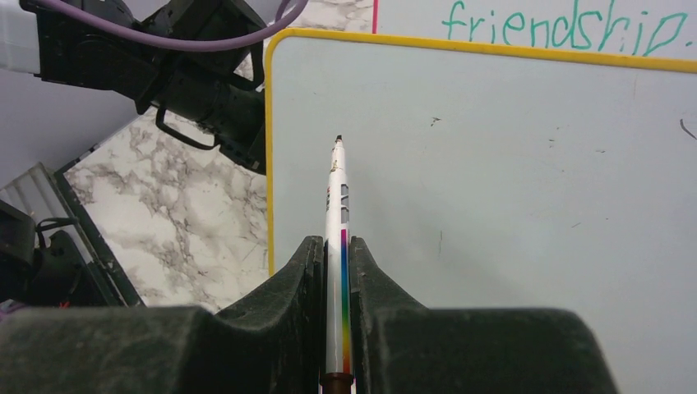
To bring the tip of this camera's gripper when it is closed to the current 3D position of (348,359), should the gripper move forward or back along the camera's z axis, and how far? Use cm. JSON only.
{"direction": "back", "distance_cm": 4.3}

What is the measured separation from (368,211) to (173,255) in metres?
0.323

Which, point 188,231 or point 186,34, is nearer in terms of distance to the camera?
point 186,34

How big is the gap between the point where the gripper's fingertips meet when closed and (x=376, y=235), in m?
0.145

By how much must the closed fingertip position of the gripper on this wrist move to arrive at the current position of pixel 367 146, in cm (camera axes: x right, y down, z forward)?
(1.8, -5.8, 11.8)

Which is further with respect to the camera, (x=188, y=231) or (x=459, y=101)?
(x=188, y=231)

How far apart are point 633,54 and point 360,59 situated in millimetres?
321

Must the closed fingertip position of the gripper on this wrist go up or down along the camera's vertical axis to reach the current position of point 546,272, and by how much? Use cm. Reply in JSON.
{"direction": "down", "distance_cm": 3.2}

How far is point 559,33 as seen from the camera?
0.388 metres

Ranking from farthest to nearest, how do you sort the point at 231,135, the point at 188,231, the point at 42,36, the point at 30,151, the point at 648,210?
the point at 30,151 → the point at 188,231 → the point at 231,135 → the point at 42,36 → the point at 648,210

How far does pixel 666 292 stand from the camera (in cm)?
22.5

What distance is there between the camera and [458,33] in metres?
0.426

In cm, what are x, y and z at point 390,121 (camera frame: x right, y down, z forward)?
(2.8, -5.6, 25.3)

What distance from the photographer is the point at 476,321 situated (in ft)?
0.107

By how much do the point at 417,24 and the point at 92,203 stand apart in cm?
55.4

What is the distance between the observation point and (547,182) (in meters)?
0.228

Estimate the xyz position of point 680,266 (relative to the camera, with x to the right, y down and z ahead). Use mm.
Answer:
(203, 41, 217)

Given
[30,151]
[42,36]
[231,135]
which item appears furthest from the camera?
[30,151]

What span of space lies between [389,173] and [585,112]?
0.422 ft

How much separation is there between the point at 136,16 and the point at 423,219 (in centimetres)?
63.7

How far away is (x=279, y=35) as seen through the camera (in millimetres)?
262

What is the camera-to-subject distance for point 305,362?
8.3 cm

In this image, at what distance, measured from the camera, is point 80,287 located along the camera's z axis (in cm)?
47.1

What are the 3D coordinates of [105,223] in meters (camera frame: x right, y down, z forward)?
(-0.369, 0.036, 0.531)

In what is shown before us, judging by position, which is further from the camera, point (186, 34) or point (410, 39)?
point (186, 34)

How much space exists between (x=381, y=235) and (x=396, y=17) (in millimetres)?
305

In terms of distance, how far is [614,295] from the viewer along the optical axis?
0.779 ft
